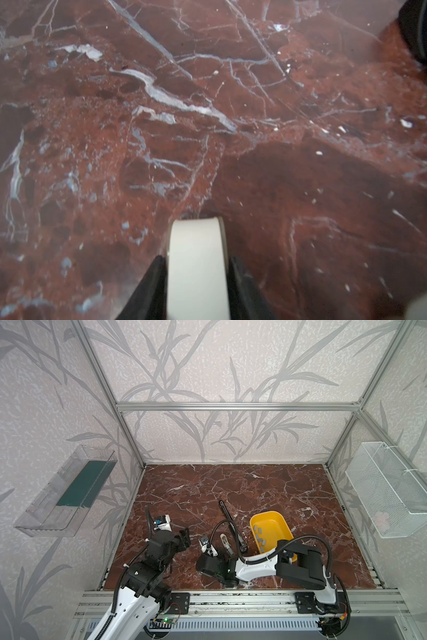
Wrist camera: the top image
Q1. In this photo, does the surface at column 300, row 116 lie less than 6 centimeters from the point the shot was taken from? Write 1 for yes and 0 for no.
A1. 0

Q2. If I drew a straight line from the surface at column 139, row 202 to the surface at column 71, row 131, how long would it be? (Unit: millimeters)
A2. Best guess: 81 millimeters.

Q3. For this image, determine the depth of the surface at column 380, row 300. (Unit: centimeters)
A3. 9.7 centimeters from the camera.

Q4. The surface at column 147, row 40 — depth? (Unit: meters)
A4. Roughly 0.172 meters.

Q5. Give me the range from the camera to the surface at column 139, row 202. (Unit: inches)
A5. Roughly 4.4 inches from the viewpoint.

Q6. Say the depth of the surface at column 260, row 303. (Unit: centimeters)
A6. 6.5 centimeters.

